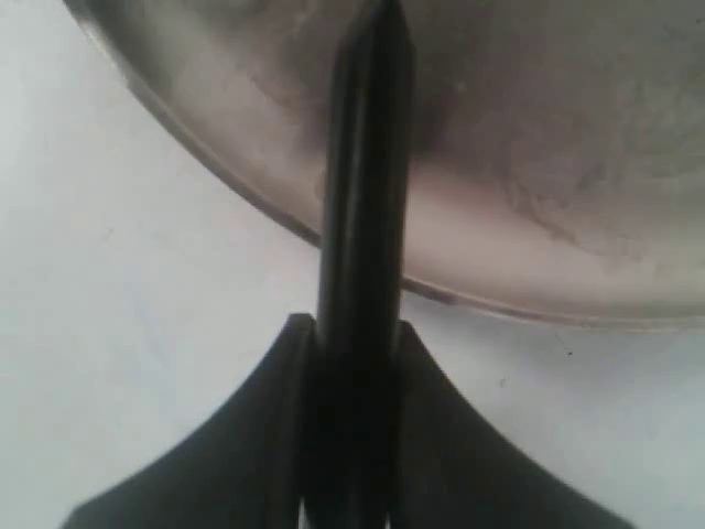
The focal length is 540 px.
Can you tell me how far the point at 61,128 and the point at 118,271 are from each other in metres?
0.043

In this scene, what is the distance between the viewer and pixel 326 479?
100 millimetres

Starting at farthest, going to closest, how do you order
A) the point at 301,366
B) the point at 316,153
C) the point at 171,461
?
the point at 316,153 → the point at 301,366 → the point at 171,461

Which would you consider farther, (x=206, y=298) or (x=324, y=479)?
(x=206, y=298)

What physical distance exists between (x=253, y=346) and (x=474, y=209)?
0.250 feet

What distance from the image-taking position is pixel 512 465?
0.230 feet

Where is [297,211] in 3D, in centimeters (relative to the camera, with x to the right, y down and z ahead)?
(-1.3, -0.6, 13.5)

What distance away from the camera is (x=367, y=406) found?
3.97 inches

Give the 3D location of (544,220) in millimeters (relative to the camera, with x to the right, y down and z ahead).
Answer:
(47, -4, 133)

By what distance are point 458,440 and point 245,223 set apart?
94 millimetres

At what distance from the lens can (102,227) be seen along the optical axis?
157mm

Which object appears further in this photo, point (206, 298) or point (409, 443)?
point (206, 298)

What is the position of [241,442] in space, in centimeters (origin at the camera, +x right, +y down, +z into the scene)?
(-1.5, 2.8, 7.4)

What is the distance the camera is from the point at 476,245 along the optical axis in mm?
133

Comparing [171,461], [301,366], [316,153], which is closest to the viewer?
[171,461]

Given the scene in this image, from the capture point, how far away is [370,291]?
0.102 metres

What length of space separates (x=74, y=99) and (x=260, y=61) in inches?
2.25

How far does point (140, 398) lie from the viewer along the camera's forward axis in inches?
6.69

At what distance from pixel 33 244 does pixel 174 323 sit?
47 mm

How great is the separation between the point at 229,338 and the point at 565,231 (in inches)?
3.86

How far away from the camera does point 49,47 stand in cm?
14.6

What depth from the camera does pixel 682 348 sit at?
148 mm

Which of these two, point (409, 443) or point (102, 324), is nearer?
point (409, 443)
